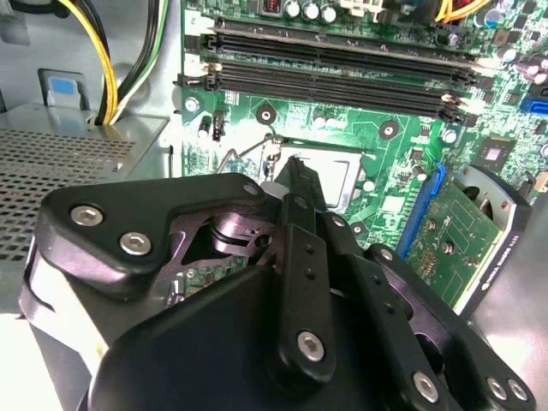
farther from camera (the spot at pixel [209, 42] vs the spot at pixel [425, 191]): the spot at pixel [425, 191]
the spot at pixel [68, 314] or the spot at pixel [377, 98] farther away: the spot at pixel [377, 98]
the spot at pixel [447, 157]–the spot at pixel [377, 98] distance: 7 cm
distance from camera to the spot at pixel [216, 380]: 6 cm
